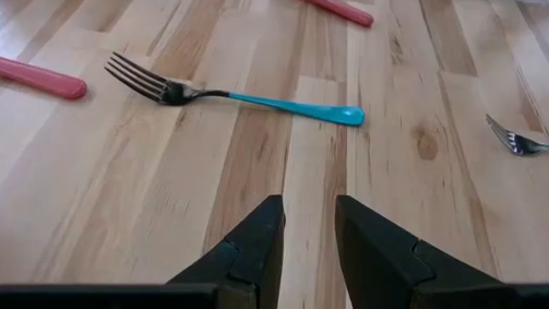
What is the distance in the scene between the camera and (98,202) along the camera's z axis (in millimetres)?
221

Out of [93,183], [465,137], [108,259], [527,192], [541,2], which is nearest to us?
[108,259]

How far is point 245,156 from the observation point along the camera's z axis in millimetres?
254

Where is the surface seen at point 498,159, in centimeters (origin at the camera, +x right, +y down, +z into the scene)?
(17.9, 0.4, 27.7)

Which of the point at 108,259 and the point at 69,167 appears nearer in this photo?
the point at 108,259

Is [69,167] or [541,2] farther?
[541,2]

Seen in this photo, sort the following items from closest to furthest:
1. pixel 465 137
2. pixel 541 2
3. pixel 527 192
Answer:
pixel 527 192
pixel 465 137
pixel 541 2

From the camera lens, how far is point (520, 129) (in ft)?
0.987

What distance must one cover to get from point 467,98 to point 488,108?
0.019 metres

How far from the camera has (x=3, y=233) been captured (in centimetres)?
20.4

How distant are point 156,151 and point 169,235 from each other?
0.214 feet

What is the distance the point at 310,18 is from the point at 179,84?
0.168 metres

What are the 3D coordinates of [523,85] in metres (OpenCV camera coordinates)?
(0.245, -0.068, 0.339)

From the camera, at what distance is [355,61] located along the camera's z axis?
0.333 m

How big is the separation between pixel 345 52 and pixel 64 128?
248 millimetres

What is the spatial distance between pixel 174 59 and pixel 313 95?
12.6cm

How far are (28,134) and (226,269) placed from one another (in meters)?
0.249

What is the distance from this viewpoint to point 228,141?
10.25 inches

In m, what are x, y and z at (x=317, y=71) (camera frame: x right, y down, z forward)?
(0.039, -0.075, 0.319)

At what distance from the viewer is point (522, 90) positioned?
1.097 ft

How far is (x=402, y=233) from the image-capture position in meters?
0.078

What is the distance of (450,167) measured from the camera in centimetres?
26.7
